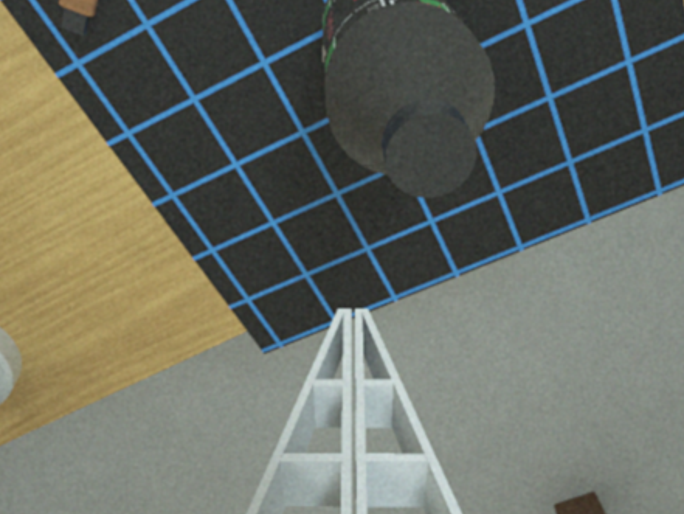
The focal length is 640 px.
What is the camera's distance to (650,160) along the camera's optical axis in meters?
0.411

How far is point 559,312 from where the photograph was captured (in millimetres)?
1264

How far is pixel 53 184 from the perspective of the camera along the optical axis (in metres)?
0.405

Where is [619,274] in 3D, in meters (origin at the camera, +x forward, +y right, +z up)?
(1.217, 0.527, -0.032)

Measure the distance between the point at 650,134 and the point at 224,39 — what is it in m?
0.267

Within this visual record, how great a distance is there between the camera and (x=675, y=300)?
4.125ft

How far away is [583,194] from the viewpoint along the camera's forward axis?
16.66 inches

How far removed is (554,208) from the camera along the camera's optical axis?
1.404 ft

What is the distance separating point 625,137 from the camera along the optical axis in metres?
0.402

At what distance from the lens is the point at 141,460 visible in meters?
1.458

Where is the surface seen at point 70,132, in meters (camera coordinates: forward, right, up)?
(0.387, -0.165, 0.076)

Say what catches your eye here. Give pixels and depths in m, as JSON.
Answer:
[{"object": "bottle", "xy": [404, 78], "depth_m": 0.223}]
